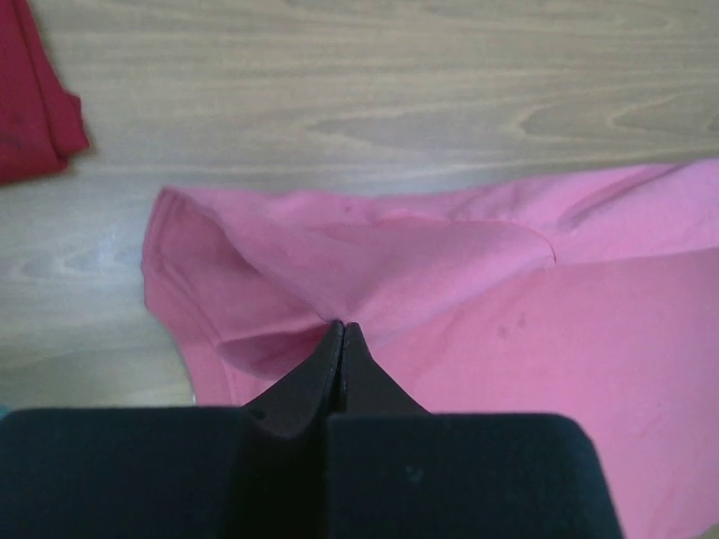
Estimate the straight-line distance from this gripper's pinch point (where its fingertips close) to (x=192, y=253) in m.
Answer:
0.185

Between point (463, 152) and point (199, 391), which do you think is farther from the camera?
point (463, 152)

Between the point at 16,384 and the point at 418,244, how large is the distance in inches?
10.81

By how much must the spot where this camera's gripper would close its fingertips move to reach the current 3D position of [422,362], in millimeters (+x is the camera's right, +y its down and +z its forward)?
(55, 52, 207)

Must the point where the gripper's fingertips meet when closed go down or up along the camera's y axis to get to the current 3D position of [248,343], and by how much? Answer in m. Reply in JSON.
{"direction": "down", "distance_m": 0.027}

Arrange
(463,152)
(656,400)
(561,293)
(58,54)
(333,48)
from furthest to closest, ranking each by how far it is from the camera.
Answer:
(656,400) → (561,293) → (463,152) → (333,48) → (58,54)

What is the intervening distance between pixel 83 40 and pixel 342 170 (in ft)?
0.604

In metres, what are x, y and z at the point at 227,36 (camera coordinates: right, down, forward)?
(-0.094, -0.165, 0.302)

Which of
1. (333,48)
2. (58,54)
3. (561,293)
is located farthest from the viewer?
(561,293)

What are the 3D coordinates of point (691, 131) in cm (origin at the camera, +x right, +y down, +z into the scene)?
(34.3, -14.9, 45.3)

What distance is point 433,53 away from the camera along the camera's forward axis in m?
0.354

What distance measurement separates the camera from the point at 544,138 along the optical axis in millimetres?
392

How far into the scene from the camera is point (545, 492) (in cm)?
2.9

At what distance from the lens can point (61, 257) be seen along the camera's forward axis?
274 millimetres

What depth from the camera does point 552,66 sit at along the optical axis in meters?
0.393

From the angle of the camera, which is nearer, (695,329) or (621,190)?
(621,190)

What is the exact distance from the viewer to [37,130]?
0.245m

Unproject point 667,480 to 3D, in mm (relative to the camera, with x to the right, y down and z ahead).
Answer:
(321, 216, 458)

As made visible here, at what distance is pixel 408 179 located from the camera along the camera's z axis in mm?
350

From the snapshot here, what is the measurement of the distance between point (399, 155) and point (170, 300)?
200mm

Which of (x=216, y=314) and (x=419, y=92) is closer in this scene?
(x=216, y=314)

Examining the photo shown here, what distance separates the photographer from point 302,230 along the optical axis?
30.2cm

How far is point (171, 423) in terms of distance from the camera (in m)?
0.033

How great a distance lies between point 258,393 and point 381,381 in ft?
0.780

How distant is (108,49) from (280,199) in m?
0.143

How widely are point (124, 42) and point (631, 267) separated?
1.539 feet

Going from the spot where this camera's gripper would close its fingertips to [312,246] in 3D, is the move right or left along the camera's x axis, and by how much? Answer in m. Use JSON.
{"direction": "left", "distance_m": 0.027}
